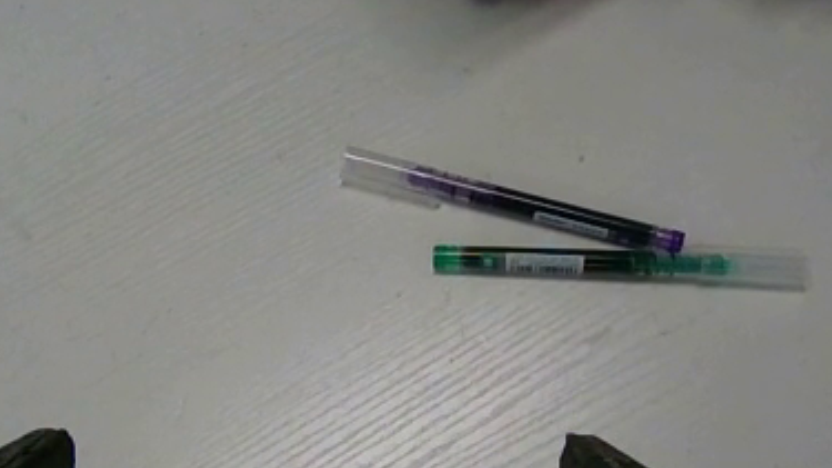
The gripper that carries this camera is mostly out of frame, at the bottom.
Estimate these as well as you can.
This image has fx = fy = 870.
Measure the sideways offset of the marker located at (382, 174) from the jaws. 2.1 cm to the right
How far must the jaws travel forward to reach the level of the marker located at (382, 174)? 20.9 cm
